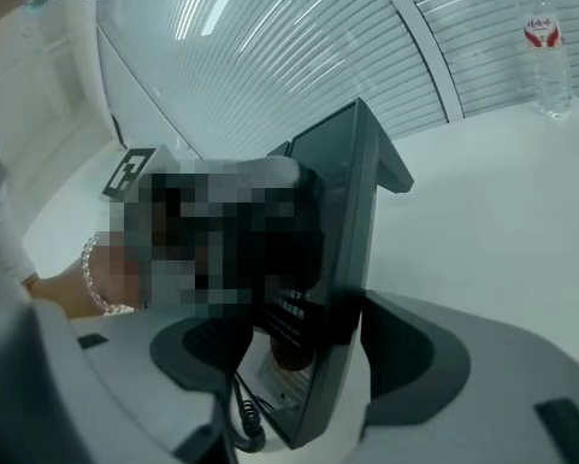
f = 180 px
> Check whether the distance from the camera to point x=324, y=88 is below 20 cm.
No.
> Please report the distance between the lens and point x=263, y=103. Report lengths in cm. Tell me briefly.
It's about 51 cm away.
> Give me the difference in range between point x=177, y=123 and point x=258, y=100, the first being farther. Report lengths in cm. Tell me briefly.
My estimate is 32 cm.
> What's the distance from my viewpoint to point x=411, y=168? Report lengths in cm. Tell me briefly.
27 cm, roughly.
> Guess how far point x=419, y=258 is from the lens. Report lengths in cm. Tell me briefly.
Somewhere near 18 cm.
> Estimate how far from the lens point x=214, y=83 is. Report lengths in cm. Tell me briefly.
Maybe 52 cm.
